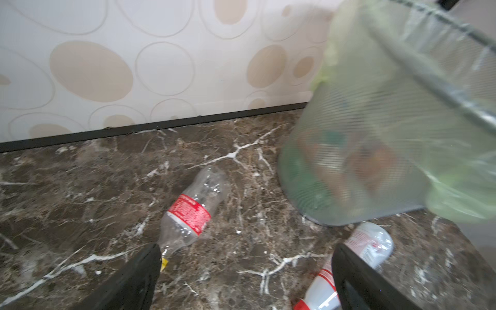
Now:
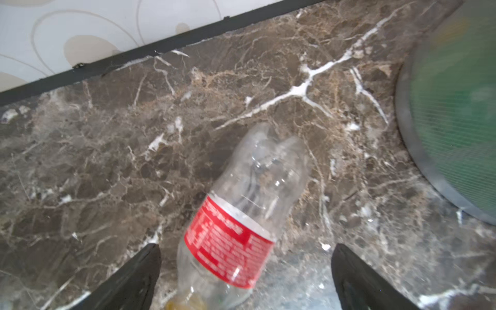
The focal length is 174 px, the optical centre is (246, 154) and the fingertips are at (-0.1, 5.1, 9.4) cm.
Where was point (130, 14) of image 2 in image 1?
[149, 109]
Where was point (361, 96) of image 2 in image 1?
[261, 161]
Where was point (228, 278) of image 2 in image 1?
[187, 222]
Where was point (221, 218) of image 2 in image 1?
[187, 199]
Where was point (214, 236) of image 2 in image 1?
[183, 205]
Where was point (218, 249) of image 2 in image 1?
[184, 210]
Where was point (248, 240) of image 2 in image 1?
[198, 208]
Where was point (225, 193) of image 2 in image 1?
[188, 192]
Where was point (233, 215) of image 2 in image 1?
[192, 198]
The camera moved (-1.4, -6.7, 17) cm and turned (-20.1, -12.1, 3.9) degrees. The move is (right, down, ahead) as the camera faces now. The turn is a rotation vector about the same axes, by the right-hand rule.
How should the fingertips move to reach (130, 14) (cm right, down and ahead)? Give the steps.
Same point in image 1: (149, 109)
Lens distortion: small
Without the rotation = (149, 109) rotated by (20.1, 12.1, -3.9) degrees = (177, 49)
Disparity in x = 177 - 130 = 47 px
Pixels from centre = 177 - 246 = -69 px
Depth = (focal length × move right - pixels from centre × move ahead) / disparity = (174 × (-1.4) - (-69) × 17) / 47 = (-243.6 - (-1173)) / 47 = 929.4 / 47 = 19.8 cm
Right of the camera ≈ -13.2 cm
Down from the camera ≈ -15.1 cm
From the fingertips = (right, down, depth) - fingertips = (-13.2, -15.1, 19.8) - (-0.1, 5.1, 9.4) = (-13.1, -20.2, 10.4) cm
Between the fingers? no
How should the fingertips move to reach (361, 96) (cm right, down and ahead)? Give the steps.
Same point in image 1: (261, 161)
Lens distortion: small
Without the rotation = (261, 161) rotated by (20.1, 12.1, -3.9) degrees = (300, 94)
Disparity in x = 300 - 361 = -61 px
Pixels from centre = 300 - 246 = 54 px
Depth = (focal length × move right - pixels from centre × move ahead) / disparity = (174 × (-1.4) - 54 × 17) / (-61) = (-243.6 - 918) / (-61) = -1161.6 / (-61) = 19.0 cm
Right of the camera ≈ 12.7 cm
Down from the camera ≈ -6.0 cm
From the fingertips = (right, down, depth) - fingertips = (12.7, -6.0, 19.0) - (-0.1, 5.1, 9.4) = (12.8, -11.1, 9.6) cm
Between the fingers? no
